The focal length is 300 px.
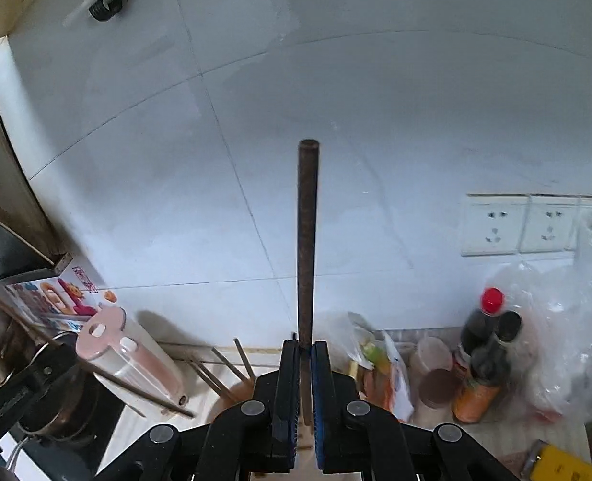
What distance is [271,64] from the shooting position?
0.26 metres

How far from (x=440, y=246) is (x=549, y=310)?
0.22m

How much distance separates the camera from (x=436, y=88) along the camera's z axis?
0.24 m

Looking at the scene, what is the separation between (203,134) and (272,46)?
129 mm

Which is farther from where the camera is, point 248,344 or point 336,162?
point 248,344

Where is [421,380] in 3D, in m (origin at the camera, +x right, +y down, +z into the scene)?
(0.179, 0.195, 0.358)

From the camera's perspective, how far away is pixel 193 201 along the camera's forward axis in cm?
38.1

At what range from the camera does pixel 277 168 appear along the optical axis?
33.4cm

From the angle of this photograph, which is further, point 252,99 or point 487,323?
point 487,323

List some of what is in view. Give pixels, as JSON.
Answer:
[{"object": "dark brown chopstick", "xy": [307, 236]}]

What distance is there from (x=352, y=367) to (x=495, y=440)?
0.30m

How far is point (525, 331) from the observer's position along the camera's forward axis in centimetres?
32.0

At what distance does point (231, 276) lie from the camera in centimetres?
45.8

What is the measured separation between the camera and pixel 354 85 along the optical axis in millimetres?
262

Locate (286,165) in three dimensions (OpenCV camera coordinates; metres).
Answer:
(-0.011, -0.086, 0.329)

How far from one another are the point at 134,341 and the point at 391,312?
0.42 m

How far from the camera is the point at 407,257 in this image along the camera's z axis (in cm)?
37.4
